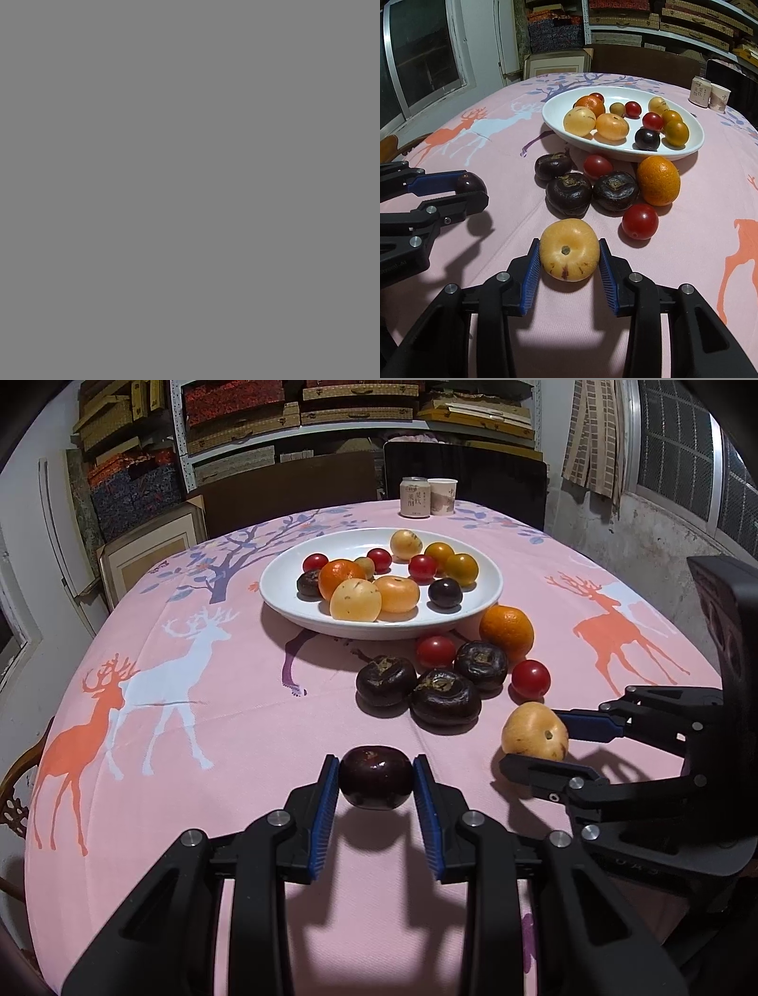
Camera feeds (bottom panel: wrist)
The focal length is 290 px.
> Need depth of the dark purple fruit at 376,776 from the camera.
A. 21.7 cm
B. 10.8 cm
B.
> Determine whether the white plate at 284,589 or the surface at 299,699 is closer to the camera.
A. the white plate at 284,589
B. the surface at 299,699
B.
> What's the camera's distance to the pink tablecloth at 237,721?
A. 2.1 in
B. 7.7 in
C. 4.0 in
B.
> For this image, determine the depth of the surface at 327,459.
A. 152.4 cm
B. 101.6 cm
B.
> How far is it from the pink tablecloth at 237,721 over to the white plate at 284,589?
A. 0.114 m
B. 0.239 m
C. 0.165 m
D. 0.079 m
C.
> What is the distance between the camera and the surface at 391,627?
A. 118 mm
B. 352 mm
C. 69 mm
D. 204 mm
D.
